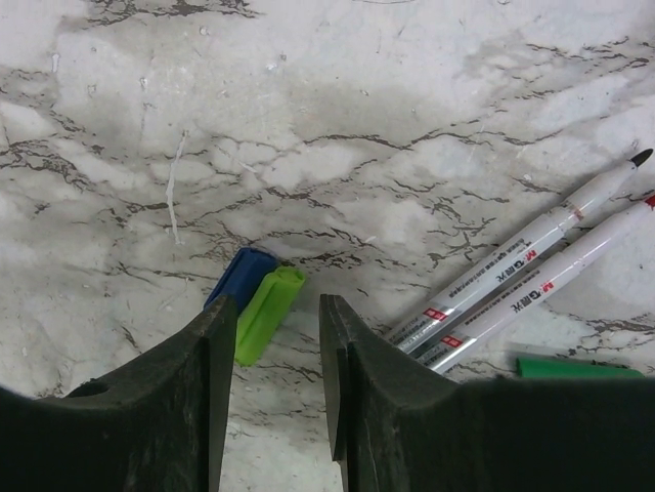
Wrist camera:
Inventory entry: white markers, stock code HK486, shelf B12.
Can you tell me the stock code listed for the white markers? The stock code for the white markers is HK486.
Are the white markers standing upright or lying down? Lying down
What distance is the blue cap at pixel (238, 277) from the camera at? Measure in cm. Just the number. 16.1
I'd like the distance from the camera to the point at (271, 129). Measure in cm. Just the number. 15.8
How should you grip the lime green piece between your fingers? Gently, across its narrow sides
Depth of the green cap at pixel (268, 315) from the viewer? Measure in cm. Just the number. 16.4
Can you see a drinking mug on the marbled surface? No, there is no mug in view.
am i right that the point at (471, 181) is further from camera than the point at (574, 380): yes
